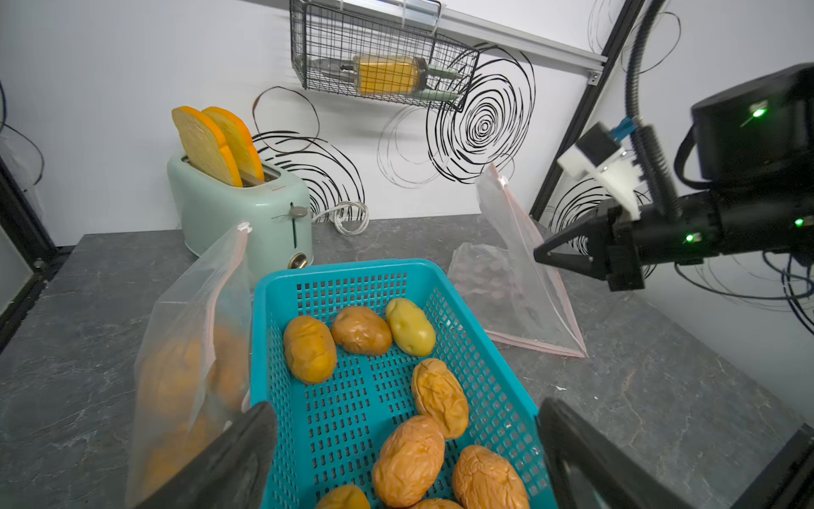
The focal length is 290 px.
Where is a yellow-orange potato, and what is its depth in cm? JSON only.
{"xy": [411, 457], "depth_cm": 28.1}
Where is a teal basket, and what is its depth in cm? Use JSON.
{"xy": [337, 418], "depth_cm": 34.9}
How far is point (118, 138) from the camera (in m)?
0.480
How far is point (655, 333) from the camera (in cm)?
59.3
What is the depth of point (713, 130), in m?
0.219
